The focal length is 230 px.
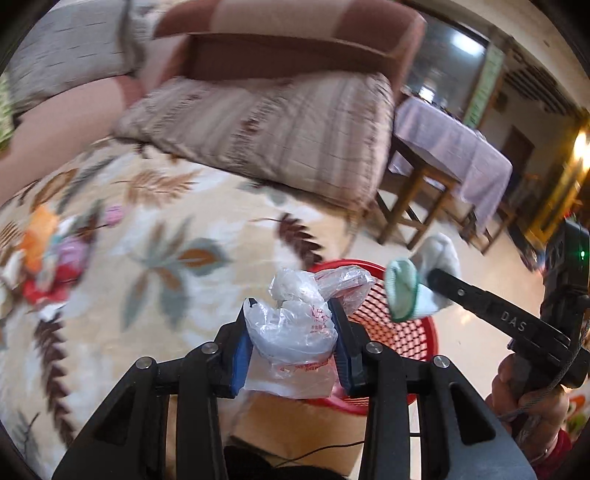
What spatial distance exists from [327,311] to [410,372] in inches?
1.99

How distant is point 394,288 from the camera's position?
172 millimetres

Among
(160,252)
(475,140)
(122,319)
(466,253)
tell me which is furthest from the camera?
(466,253)

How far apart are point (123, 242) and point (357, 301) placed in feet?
0.984

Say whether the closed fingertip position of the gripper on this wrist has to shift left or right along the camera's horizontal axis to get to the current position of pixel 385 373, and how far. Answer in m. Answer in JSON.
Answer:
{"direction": "right", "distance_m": 0.030}

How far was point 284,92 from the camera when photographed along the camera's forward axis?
45.4 centimetres

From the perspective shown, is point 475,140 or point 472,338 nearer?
point 472,338

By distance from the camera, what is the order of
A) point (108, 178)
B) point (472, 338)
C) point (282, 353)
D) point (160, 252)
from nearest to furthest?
point (282, 353), point (160, 252), point (108, 178), point (472, 338)

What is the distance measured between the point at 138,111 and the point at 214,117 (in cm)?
27.2

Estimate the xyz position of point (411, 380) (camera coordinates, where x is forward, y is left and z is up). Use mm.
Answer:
(63, -42, -48)

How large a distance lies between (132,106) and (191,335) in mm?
704

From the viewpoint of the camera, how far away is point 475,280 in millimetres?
1146

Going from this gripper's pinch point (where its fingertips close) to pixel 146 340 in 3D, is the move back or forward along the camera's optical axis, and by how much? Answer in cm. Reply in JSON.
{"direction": "forward", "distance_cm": 4.5}

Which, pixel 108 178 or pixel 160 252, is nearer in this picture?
pixel 160 252

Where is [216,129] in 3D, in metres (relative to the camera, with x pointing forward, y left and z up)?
(0.436, 0.172, 0.258)

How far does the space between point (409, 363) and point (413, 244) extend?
3.958 ft

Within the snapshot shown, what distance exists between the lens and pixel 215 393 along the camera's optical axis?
2.50 inches

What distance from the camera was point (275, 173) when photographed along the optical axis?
39.7cm

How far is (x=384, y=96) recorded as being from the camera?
1.176ft

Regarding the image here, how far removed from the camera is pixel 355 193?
379 millimetres

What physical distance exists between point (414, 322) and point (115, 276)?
0.401 m

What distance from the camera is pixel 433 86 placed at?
2005 millimetres

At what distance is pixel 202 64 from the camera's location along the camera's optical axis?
56.1cm

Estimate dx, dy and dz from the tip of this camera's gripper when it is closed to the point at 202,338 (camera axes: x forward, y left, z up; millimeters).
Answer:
(70, 91, -58)

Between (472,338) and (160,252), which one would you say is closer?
(160,252)

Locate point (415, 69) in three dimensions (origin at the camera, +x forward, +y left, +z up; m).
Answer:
(1.974, -1.593, 2.299)

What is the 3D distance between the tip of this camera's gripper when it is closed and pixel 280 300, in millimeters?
20
